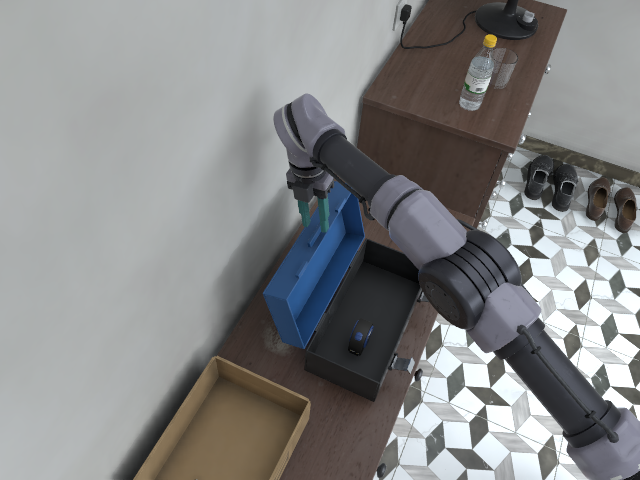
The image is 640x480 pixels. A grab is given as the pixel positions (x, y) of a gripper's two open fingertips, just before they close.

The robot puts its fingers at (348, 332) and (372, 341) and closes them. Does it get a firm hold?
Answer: Yes

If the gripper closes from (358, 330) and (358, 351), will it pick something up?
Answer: No

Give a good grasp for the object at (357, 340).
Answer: [[348, 330], [372, 341]]

